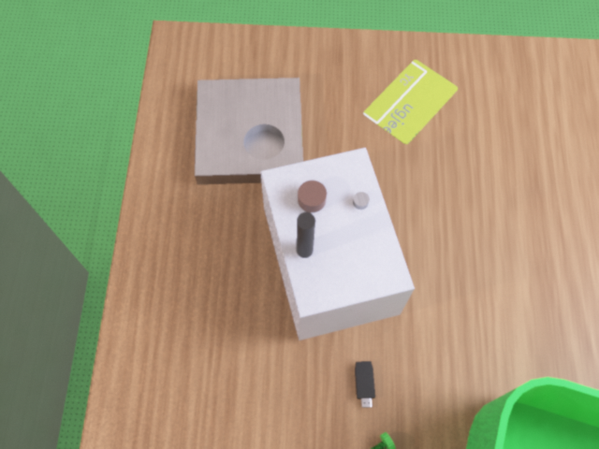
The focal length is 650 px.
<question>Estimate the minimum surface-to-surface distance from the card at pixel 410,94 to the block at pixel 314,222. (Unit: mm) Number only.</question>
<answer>65</answer>
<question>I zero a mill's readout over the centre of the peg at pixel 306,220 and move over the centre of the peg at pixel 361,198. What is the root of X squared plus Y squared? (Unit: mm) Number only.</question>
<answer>60</answer>
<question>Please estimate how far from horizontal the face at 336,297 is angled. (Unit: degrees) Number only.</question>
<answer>0</answer>
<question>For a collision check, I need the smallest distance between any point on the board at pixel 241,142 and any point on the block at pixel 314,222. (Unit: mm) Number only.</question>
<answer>17</answer>
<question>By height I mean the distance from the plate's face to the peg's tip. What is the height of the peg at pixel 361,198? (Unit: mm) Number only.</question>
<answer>7</answer>
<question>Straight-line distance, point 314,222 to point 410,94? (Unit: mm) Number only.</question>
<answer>253</answer>
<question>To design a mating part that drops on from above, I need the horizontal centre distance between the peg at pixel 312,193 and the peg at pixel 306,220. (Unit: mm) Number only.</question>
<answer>43</answer>
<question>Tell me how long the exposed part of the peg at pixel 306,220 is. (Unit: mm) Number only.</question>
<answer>56</answer>
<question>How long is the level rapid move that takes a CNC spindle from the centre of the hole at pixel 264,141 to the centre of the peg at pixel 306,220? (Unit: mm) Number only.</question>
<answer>132</answer>
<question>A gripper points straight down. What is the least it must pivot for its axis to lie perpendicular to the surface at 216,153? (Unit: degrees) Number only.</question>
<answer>0</answer>
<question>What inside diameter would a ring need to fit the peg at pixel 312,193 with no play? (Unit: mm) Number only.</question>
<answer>23</answer>
